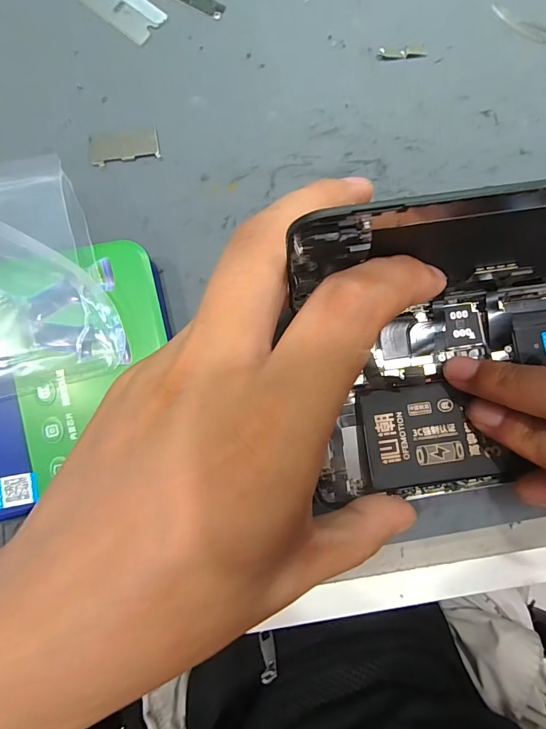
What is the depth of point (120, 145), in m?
0.160
